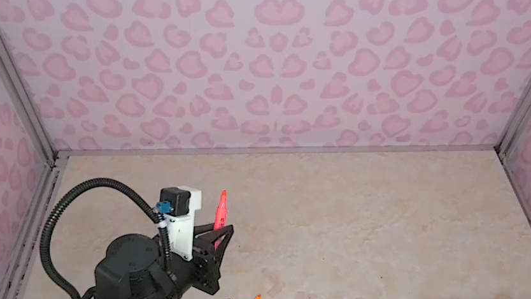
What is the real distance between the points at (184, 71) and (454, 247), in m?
0.721
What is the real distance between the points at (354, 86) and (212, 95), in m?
0.337
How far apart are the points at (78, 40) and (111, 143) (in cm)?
29.6
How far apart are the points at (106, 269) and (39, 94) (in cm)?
77.7
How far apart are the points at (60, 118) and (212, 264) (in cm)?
76.7
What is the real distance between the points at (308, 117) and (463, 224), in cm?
44.0
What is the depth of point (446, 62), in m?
1.074
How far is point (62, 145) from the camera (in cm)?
125.4
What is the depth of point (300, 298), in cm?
97.0
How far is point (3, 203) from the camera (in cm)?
108.0
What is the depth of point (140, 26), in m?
1.006
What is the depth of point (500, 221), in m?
1.095
